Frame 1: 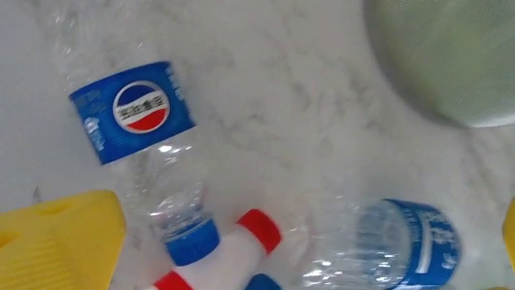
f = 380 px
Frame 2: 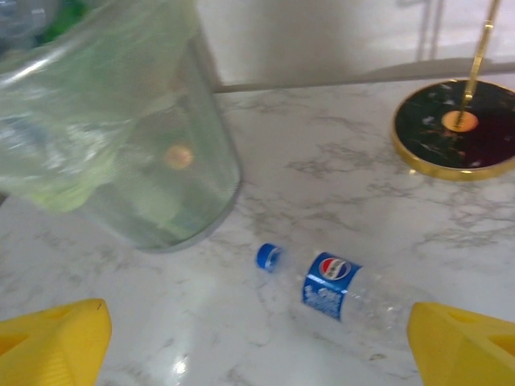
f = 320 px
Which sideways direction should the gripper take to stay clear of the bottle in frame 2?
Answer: left
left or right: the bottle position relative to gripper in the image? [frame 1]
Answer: right
